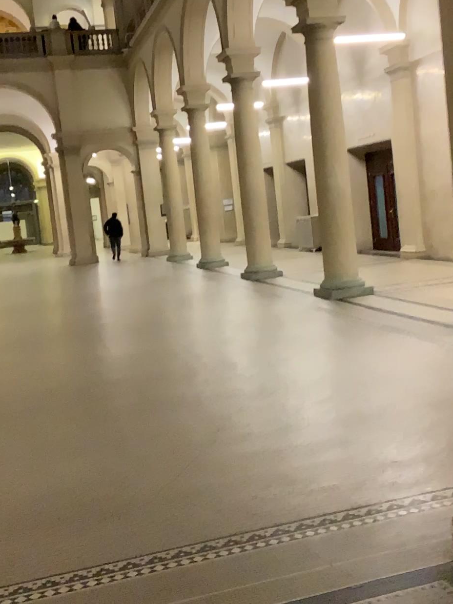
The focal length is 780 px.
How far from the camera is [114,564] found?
12.2 ft

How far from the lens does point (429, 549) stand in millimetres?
3499

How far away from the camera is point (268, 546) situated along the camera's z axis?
373cm

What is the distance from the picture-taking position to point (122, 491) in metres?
4.61

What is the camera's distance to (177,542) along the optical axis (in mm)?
3874

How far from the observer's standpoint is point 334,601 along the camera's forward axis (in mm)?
3174

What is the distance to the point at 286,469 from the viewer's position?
15.3ft
